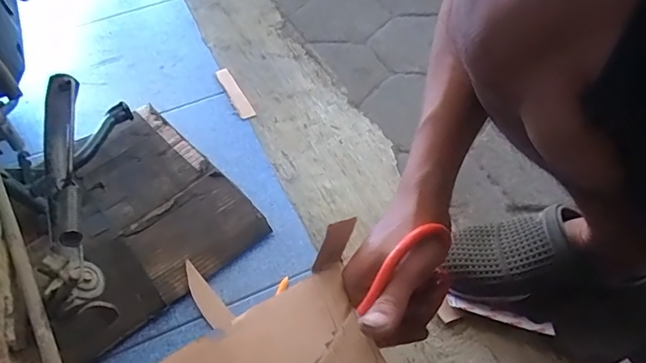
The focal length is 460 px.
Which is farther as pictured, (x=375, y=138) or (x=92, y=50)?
(x=92, y=50)

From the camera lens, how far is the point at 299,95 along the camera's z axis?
822 millimetres

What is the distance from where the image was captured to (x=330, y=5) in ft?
3.46

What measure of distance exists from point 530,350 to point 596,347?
7.8cm

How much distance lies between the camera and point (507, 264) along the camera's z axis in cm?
53.3

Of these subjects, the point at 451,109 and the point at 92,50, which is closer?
the point at 451,109

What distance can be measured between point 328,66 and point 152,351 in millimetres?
591

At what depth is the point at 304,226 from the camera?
614 mm

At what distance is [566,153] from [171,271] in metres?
0.45

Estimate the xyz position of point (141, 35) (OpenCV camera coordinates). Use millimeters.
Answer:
(-387, -312, 986)

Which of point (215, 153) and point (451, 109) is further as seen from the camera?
point (215, 153)

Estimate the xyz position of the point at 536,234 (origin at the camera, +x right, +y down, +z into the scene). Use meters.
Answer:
(0.252, 0.062, 0.545)

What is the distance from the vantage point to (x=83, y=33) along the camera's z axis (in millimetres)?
1008

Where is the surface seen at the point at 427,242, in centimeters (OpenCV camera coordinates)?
(7.7, 4.4, 33.9)

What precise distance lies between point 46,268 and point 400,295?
246 millimetres

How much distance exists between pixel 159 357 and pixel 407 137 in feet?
1.57

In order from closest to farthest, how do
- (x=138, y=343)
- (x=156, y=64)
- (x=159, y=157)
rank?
1. (x=138, y=343)
2. (x=159, y=157)
3. (x=156, y=64)

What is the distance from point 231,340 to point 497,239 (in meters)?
0.37

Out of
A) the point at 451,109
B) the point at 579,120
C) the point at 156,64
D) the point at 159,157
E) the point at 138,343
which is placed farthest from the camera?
the point at 156,64

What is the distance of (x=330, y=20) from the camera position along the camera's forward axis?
3.337ft

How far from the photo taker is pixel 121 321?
529 mm

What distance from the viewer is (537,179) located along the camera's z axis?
2.209 ft

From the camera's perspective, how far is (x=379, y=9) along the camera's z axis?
1.03 metres
